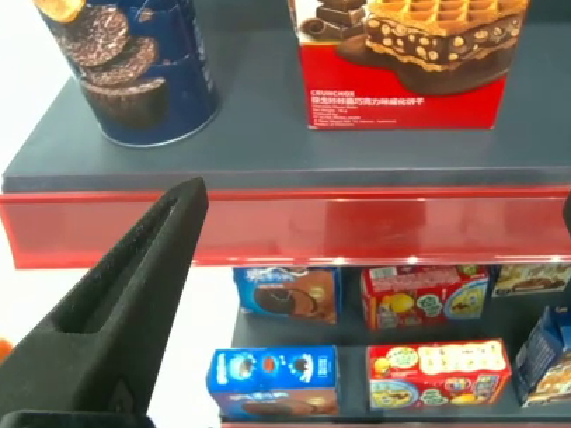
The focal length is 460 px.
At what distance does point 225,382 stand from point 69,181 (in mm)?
347

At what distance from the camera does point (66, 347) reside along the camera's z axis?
7.8 centimetres

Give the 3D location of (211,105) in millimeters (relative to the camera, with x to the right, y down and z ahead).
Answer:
(-37, -56, 245)

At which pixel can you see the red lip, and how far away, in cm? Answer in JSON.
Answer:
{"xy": [41, 233], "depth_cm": 23.7}

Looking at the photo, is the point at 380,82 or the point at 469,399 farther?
the point at 469,399

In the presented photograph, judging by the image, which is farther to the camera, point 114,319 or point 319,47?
point 319,47

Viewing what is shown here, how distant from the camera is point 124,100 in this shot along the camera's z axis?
22.3 cm

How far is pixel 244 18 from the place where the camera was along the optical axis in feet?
1.020

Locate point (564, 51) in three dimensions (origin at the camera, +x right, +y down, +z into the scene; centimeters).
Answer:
(16.5, -9.7, 25.2)

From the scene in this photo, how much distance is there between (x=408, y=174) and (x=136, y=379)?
0.154 metres

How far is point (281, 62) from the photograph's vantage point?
27.5 centimetres

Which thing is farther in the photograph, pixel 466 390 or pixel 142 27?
pixel 466 390

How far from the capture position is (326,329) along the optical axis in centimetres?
61.3

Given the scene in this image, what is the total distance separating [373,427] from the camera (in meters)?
0.503

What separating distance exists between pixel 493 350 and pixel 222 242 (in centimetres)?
38.6

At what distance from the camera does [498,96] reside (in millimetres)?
205

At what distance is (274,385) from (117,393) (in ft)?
1.479

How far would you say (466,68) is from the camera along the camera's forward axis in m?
0.197
